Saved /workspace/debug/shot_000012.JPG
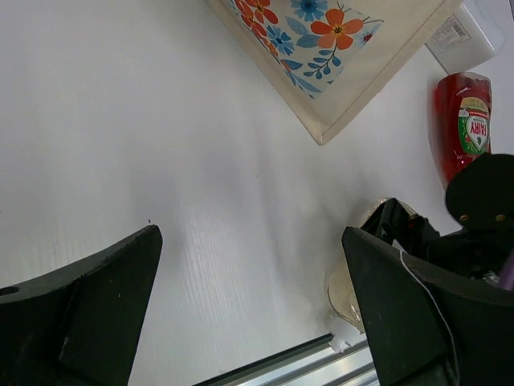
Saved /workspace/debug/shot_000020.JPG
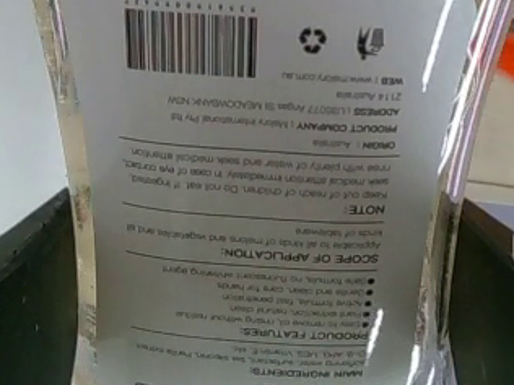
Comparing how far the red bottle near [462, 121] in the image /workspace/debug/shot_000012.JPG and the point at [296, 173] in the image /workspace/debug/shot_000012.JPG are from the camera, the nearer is the point at [296, 173] in the image /workspace/debug/shot_000012.JPG.
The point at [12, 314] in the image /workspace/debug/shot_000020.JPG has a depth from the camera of 3.9 inches.
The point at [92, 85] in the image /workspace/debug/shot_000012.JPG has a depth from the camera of 12.1 inches.
